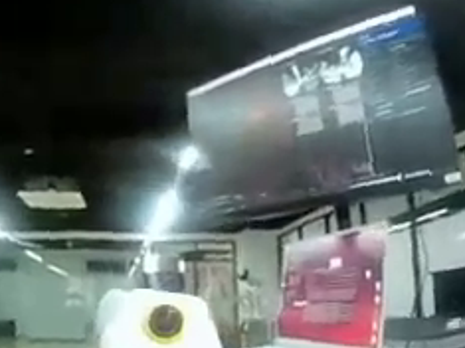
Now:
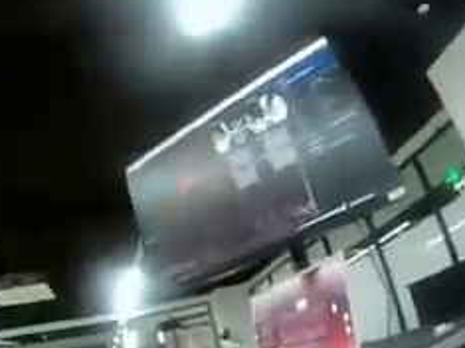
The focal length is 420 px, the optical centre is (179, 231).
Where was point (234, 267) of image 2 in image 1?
[278, 211]
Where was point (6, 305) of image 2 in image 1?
[37, 207]
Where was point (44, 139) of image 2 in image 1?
[106, 50]
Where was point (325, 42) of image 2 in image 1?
[413, 11]
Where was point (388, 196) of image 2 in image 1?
[445, 178]
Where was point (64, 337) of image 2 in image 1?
[87, 247]
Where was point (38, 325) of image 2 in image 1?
[64, 232]
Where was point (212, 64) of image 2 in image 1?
[293, 8]
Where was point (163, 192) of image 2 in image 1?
[222, 122]
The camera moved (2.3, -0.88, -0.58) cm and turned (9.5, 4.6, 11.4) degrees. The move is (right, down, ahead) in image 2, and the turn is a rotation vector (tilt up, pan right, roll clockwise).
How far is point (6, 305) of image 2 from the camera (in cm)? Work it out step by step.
In image 1: (37, 207)
Lens distortion: too large to triangulate
Depth ≈ 479.2 cm
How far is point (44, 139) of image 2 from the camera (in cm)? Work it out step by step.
In image 1: (106, 50)
Lens distortion: too large to triangulate
Depth ≈ 268.9 cm
